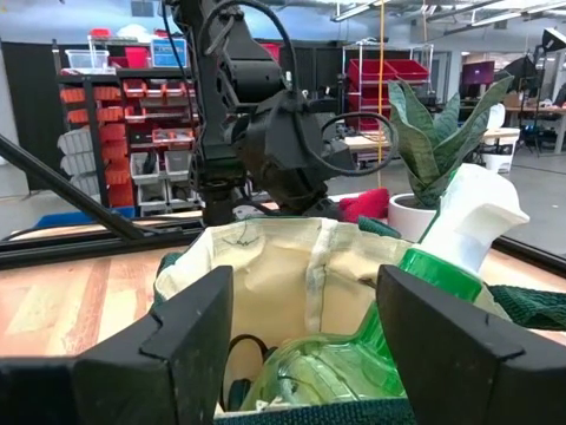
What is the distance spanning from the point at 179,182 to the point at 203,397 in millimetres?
2203

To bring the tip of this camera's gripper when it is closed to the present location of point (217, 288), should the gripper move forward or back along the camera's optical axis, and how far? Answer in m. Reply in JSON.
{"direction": "back", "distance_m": 0.021}

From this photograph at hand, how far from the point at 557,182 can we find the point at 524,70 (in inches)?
65.41

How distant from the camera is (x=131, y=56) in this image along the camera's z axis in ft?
7.220

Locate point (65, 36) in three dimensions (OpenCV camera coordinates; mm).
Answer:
(-2458, -1990, 4186)

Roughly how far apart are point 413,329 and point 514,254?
543mm

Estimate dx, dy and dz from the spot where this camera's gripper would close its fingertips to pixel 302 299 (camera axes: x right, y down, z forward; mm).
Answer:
(8, 42, 161)

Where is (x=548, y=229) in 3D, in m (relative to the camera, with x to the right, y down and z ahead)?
(2.057, 0.133, 3.026)

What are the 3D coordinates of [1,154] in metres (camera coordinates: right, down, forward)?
(-0.371, -0.077, 0.484)

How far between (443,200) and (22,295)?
0.488 metres

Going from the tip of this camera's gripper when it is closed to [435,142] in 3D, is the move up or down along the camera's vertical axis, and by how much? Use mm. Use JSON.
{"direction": "up", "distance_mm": 108}

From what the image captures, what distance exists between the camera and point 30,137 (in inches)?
140.19

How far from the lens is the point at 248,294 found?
0.850 ft

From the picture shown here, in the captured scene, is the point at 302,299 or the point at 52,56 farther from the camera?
the point at 52,56

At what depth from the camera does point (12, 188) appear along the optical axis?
159.03 inches

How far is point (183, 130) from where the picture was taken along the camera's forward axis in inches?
87.20

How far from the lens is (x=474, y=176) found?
0.607ft

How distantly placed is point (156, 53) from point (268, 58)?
202.4 centimetres

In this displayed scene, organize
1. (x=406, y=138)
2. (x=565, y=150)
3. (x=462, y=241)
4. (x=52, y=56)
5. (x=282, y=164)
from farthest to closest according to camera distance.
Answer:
(x=565, y=150)
(x=52, y=56)
(x=406, y=138)
(x=282, y=164)
(x=462, y=241)

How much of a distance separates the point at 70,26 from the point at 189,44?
463.4 centimetres

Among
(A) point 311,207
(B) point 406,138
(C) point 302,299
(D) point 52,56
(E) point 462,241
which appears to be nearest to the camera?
(E) point 462,241

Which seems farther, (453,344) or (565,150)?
(565,150)

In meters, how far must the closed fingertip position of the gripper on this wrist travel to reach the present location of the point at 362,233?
0.151

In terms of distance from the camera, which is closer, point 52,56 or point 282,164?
point 282,164

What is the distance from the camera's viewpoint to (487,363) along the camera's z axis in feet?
0.203

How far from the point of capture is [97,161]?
237.2 centimetres

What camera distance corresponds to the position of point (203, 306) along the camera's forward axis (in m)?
0.078
